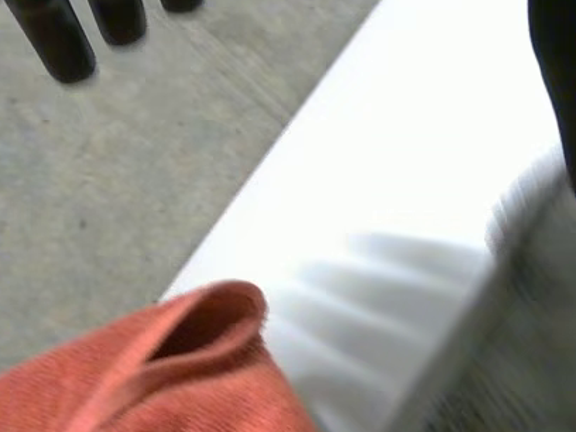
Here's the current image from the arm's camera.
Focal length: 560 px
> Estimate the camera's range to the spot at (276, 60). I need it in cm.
56.8 centimetres
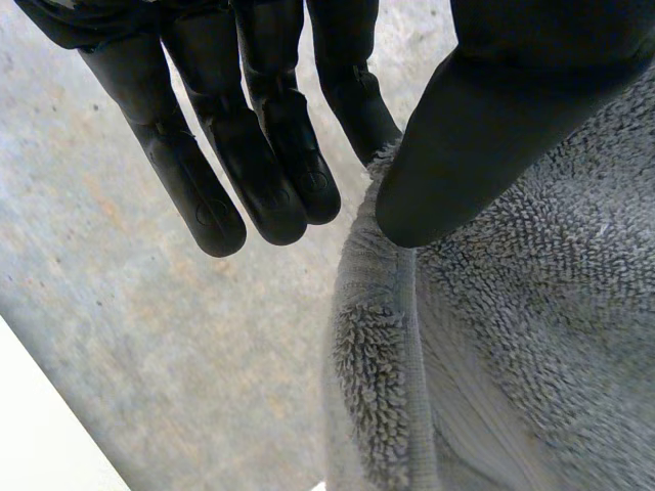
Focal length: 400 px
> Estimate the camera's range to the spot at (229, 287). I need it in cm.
68.8 centimetres
